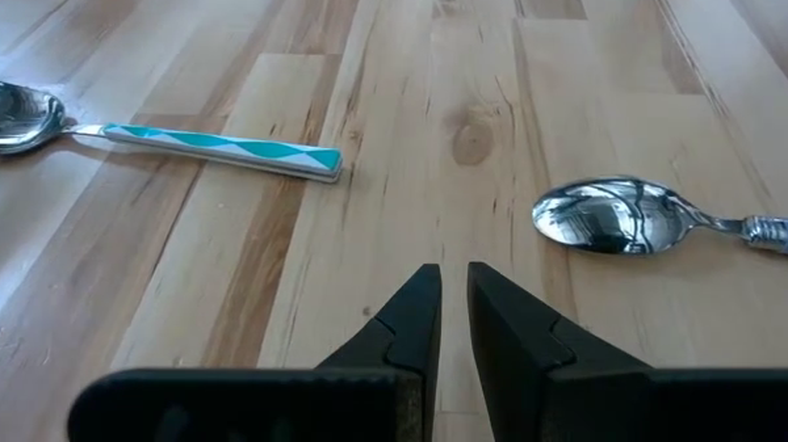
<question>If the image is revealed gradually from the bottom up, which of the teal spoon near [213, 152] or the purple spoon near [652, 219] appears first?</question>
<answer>The purple spoon</answer>
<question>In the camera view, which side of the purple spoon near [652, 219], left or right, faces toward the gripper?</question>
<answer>Left</answer>
